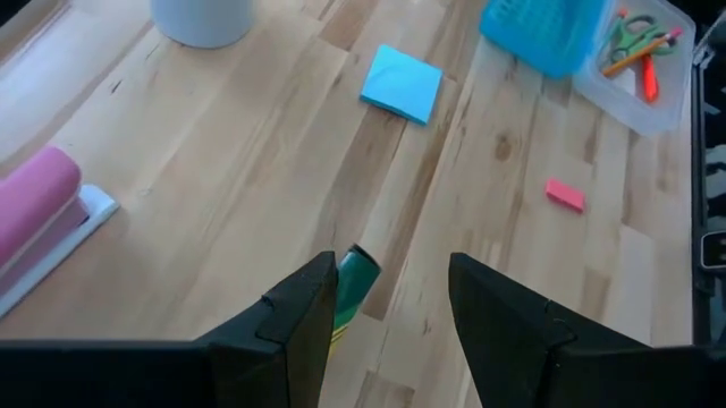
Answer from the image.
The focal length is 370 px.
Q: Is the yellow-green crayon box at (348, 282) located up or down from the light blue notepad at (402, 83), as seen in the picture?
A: down
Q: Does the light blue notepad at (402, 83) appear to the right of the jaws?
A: yes
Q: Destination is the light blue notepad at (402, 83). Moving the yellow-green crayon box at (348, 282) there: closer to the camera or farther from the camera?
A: farther
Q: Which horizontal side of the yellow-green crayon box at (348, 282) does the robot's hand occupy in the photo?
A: right
